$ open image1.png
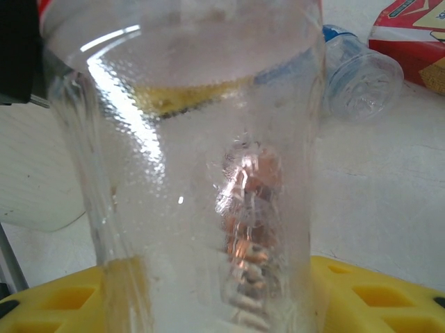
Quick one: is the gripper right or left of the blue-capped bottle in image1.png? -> Left
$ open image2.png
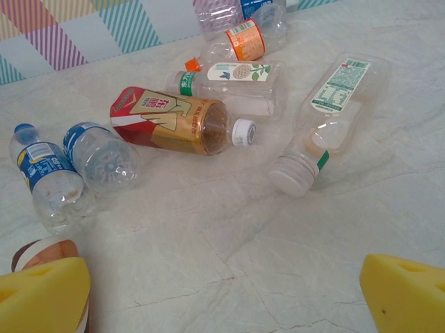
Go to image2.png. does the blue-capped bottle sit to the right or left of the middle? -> Left
